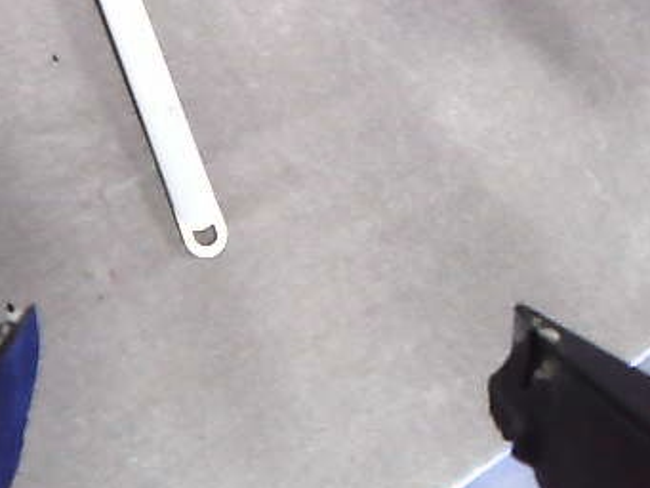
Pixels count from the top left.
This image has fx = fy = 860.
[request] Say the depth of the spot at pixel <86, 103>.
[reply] 39 cm
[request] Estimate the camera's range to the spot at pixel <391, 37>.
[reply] 45 cm
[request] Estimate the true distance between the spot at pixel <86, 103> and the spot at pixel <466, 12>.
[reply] 21 cm
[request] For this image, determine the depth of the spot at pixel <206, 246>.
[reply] 38 cm
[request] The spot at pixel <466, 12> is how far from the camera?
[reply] 47 cm
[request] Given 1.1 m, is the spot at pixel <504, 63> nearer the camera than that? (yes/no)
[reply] yes
